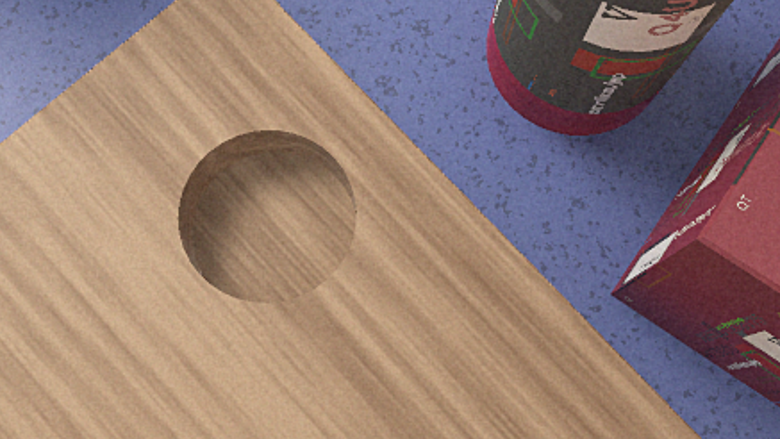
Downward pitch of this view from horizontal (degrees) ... 75
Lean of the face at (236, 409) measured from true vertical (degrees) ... 90
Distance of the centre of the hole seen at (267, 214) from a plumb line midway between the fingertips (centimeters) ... 8
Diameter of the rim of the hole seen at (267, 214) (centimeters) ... 4
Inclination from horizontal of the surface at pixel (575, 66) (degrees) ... 90
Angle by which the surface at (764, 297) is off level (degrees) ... 90
